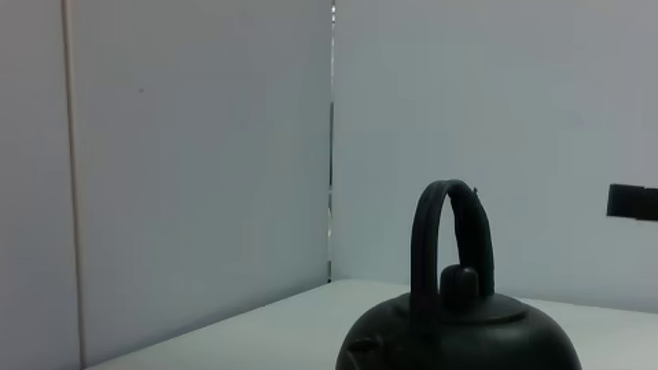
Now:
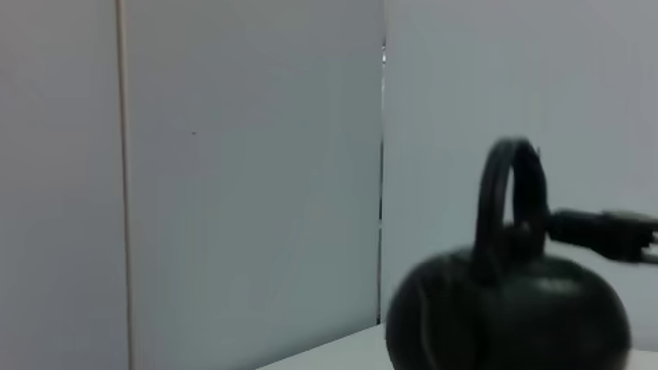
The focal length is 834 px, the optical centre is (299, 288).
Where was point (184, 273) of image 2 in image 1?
[133, 231]
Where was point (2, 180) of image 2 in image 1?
out of view
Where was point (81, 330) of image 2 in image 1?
[29, 287]
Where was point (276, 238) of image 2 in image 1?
[226, 198]
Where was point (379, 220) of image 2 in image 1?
[329, 181]
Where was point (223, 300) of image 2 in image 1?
[172, 259]
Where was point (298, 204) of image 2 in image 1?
[248, 164]
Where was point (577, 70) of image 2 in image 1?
[520, 32]
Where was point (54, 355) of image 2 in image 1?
[2, 312]
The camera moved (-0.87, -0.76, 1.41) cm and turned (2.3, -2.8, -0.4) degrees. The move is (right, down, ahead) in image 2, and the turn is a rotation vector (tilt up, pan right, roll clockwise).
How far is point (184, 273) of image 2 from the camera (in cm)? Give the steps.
Same point in image 1: (133, 231)
Lens distortion: small
With the camera's turn undone = (133, 231) rotated by (-2.3, 2.8, 0.4) degrees = (176, 264)
Shift in y = 264 − 273 = -9 px, too small to triangulate
Estimated depth ≈ 68.0 cm
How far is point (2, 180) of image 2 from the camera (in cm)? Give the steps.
Same point in image 1: out of view, so can't triangulate
Estimated depth ≈ 52.5 cm
